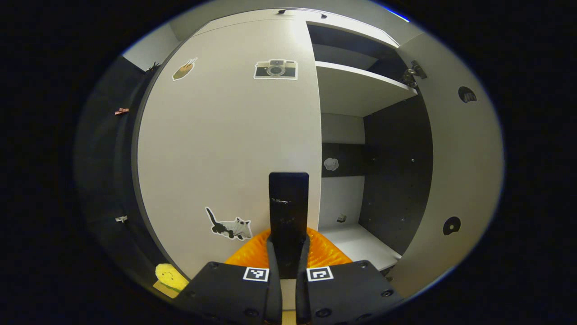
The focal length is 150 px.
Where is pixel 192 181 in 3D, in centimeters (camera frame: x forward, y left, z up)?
(13.3, 10.4, -2.1)

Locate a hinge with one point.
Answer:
(412, 74)

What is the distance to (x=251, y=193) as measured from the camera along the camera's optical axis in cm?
13.8

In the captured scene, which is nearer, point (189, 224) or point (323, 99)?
point (189, 224)

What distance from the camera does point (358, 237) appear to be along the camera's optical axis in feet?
1.205

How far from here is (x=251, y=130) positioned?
135mm

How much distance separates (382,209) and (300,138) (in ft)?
1.218

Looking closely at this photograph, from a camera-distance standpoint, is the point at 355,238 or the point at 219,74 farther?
the point at 355,238

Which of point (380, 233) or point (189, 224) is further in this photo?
point (380, 233)

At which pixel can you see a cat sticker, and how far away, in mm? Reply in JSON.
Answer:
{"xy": [228, 225], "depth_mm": 138}

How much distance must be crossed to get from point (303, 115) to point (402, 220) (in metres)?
0.348

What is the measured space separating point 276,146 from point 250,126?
3.5cm

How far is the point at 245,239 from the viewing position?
0.140m

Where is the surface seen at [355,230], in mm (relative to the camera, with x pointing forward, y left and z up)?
(415, -239, -261)

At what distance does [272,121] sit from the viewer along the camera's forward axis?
0.136 meters

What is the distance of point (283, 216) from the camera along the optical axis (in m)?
0.102

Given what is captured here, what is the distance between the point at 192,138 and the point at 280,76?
126 millimetres

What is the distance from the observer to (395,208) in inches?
10.83

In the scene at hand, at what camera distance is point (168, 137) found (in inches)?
5.01
